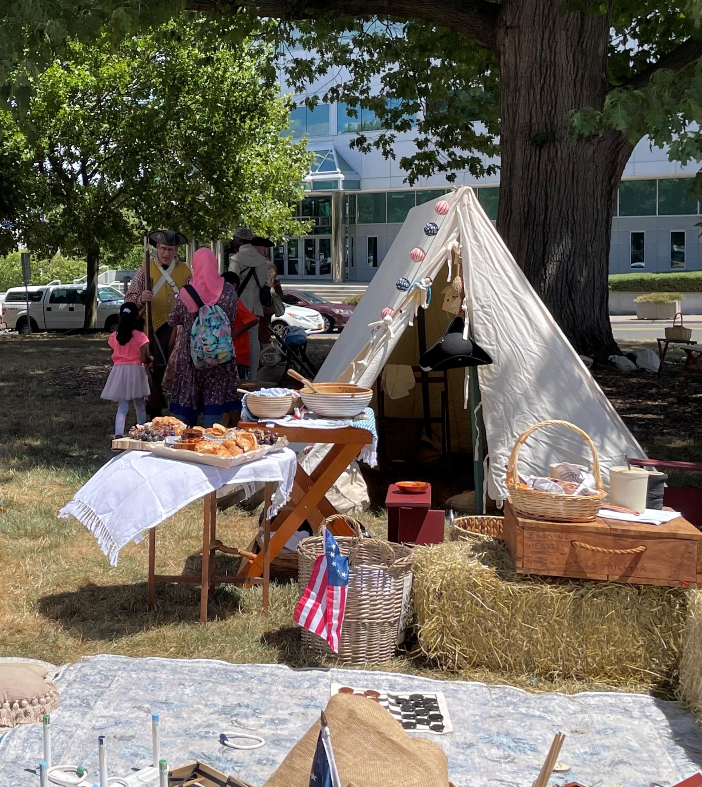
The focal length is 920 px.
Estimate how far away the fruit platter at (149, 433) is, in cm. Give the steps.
Edges: (111, 444), (186, 425)
Physical size across the line of sight ≈ 39.3 cm
Apparent size = √((186 - 111)² + (444 - 425)²) = 77 px
Distance from the camera = focal length · physical size / apparent size = 920 · 39.3 / 77 = 469.6 cm
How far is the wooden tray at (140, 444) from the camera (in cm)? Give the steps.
Edges: (111, 443), (163, 443)
Physical size across the line of sight ≈ 25.7 cm
Apparent size = 163 - 111 = 52 px
Distance from the camera = focal length · physical size / apparent size = 920 · 25.7 / 52 = 454.7 cm
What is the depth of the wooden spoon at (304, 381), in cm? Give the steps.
Edges: (287, 370), (319, 392)
Physical size across the line of sight ≈ 20.5 cm
Apparent size = √((319 - 287)² + (392 - 370)²) = 39 px
Distance from the camera = focal length · physical size / apparent size = 920 · 20.5 / 39 = 483.6 cm
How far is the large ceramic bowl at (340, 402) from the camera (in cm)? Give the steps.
Edges: (300, 398), (372, 398)
Physical size across the line of sight ≈ 37.6 cm
Apparent size = 372 - 300 = 72 px
Distance from the camera = focal length · physical size / apparent size = 920 · 37.6 / 72 = 480.4 cm
